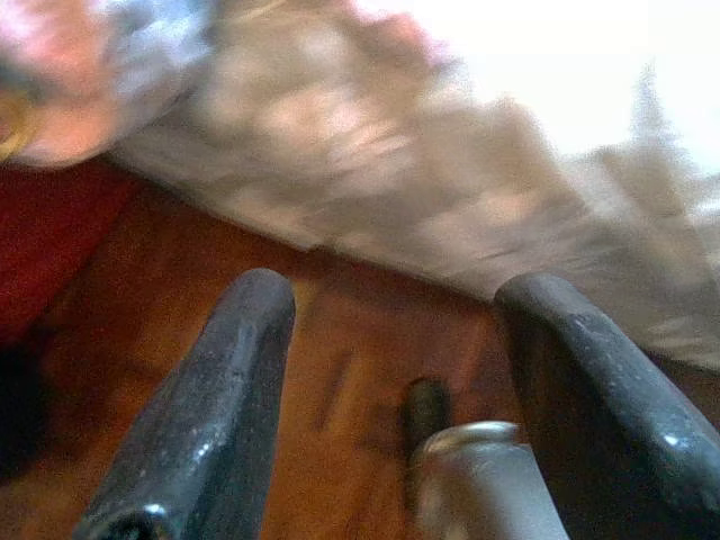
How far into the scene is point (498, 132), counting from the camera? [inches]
Around 11.9 inches.
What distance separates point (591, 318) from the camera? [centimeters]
I'd estimate 7.4 centimeters.
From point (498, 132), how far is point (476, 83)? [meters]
Somewhere around 0.036 meters.
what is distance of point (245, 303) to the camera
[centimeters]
Looks like 8.2 centimeters.
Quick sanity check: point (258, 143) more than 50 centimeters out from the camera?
Nope.
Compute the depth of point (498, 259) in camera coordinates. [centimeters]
Depth: 36.2 centimeters.
